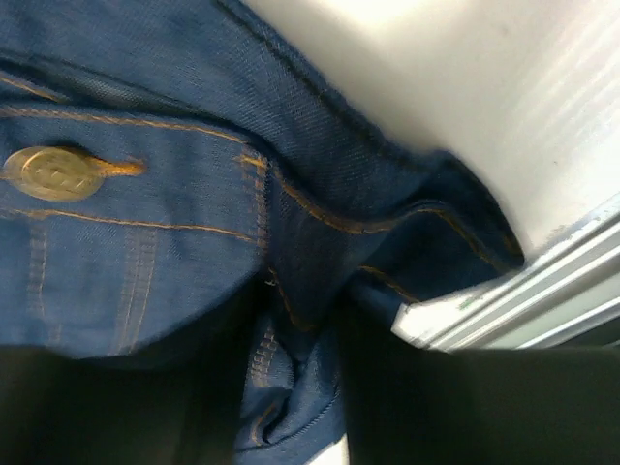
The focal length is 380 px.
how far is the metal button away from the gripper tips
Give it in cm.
8.9
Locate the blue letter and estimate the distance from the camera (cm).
Not found
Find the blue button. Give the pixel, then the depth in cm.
Not in view
